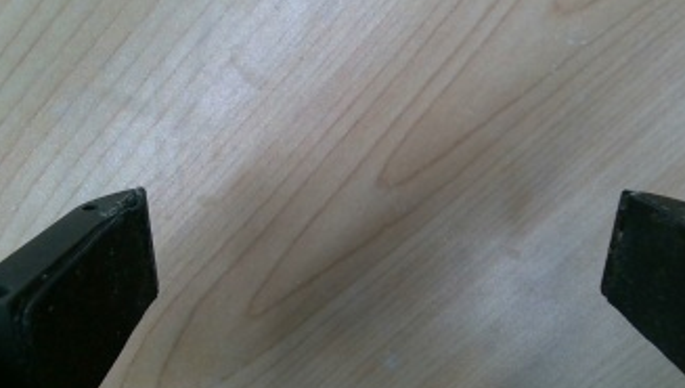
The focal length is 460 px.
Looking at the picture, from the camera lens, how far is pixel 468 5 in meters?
0.109

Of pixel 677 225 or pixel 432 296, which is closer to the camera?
pixel 677 225

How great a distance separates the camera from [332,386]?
0.127 metres

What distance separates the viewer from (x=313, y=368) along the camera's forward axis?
12.6 cm

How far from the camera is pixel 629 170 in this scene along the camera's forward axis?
113mm

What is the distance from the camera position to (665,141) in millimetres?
112

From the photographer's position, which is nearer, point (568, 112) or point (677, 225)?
point (677, 225)

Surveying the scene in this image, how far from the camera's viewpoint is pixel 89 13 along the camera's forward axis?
0.367 feet

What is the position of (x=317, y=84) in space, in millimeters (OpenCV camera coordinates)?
(-6, -27, 113)

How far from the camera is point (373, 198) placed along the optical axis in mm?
117

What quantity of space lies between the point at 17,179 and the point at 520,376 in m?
0.145

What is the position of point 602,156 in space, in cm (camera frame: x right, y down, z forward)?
(6.4, -0.9, 11.3)

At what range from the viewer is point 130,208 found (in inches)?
3.11

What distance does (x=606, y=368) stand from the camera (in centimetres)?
12.2

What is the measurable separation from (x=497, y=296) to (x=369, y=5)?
8.1 centimetres

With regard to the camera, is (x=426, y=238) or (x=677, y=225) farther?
(x=426, y=238)

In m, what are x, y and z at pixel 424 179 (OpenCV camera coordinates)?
(0.021, -0.004, 0.116)

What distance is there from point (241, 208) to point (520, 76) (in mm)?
77

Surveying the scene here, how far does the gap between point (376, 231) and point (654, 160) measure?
0.070 meters

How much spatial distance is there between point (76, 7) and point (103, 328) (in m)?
0.084

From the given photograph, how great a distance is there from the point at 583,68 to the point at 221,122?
90mm
